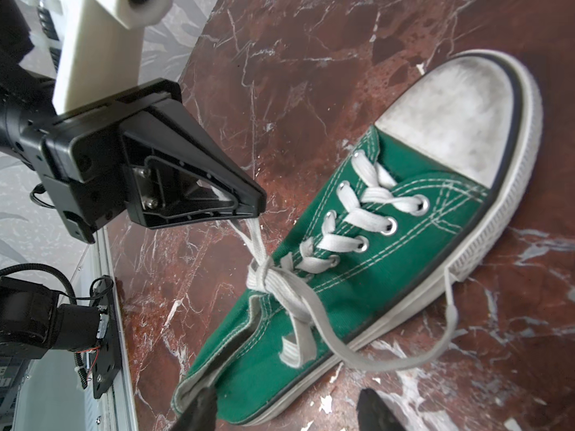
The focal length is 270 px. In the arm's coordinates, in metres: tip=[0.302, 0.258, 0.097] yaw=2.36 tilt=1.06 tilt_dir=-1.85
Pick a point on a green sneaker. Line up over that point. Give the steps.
Green sneaker: at (407, 217)
Going straight down, the gripper lands at: (381, 387)
Offset right in the image ≈ 0.039 m
Offset up in the image ≈ 0.074 m
Image right, in the arm's axes = (cos(yaw), sin(yaw)) = (cos(2.36), sin(2.36)) = (-0.710, 0.704)
Image up, in the arm's axes = (-sin(yaw), cos(yaw)) = (-0.704, -0.710)
Move = offset right * image right + offset up * image up = 0.039 * (-0.710, 0.704) + 0.074 * (-0.704, -0.710) = (-0.080, -0.025) m
Target = tip + move = (0.302, 0.258) + (-0.080, -0.025) = (0.222, 0.233) m
Length of the move = sqrt((-0.080)^2 + (-0.025)^2) = 0.084 m
Lined up before moving (within 0.02 m)? 0.084 >= 0.02, so no
